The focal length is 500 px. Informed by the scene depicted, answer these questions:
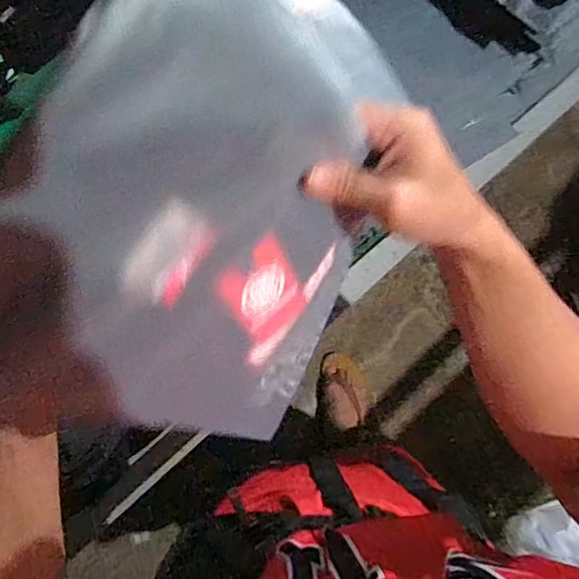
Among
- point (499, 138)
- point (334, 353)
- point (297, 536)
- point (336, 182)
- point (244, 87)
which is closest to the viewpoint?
point (244, 87)

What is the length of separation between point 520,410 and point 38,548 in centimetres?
34.9

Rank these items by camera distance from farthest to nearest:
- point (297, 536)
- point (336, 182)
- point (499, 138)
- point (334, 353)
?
point (334, 353), point (499, 138), point (297, 536), point (336, 182)

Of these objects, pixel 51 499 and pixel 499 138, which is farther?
pixel 499 138

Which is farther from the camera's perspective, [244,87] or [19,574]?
[19,574]

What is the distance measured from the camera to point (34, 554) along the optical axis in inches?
13.62

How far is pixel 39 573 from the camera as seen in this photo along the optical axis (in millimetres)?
351

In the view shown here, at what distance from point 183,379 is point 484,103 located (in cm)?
50.2

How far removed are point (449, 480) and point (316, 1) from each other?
129.4 cm

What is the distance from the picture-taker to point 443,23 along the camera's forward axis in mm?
575

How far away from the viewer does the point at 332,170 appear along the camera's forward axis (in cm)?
30.6

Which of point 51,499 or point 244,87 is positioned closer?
point 244,87

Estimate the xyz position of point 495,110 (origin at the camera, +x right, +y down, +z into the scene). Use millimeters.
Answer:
(241, -225, 643)

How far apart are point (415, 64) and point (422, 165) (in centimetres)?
34.4

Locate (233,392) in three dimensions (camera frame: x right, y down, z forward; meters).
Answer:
(-0.046, 0.070, 0.389)

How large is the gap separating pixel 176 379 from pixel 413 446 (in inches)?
50.24

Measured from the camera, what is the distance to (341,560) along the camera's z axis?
46.4 centimetres

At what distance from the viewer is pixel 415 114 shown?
301 millimetres

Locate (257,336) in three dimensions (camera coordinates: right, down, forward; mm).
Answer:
(-27, 29, 364)

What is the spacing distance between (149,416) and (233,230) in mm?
144

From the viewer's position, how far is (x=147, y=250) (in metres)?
0.262

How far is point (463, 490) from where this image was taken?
4.935ft

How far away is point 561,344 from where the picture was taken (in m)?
0.393
